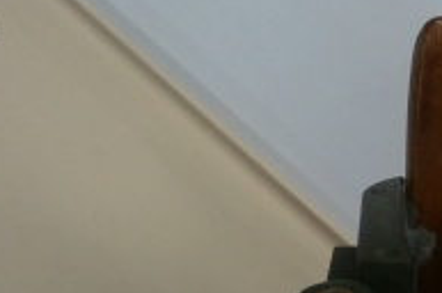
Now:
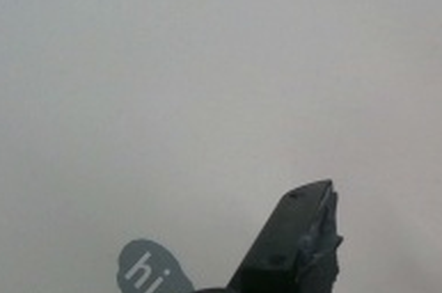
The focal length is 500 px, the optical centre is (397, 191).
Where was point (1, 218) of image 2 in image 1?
out of view
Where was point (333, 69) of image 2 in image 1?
[71, 261]
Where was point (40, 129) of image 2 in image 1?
out of view
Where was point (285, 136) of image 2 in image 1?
out of view
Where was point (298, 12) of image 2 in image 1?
[42, 211]
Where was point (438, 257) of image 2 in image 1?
out of view
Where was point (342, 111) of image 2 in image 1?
out of view
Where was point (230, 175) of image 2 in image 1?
out of view
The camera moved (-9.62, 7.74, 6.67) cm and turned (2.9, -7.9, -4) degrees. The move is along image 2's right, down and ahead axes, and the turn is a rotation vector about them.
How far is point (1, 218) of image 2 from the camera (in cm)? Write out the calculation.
Same point in image 1: out of view, so can't triangulate
Depth ≈ 16.3 cm
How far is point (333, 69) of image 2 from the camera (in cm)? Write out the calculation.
Same point in image 1: (71, 261)
Lens distortion: small
Without the rotation = (71, 261) rotated by (-2.9, 7.9, 4) degrees = (155, 262)
Parallax in y = 262 − 69 = 193 px
Pixels from centre = 262 − 191 = 71 px
Depth = (focal length × move down − pixels from centre × move ahead) / parallax = (500 × 7.74 − 71 × 6.67) / 193 = (3870 − 473.57) / 193 = 3396.43 / 193 = 17.6 cm
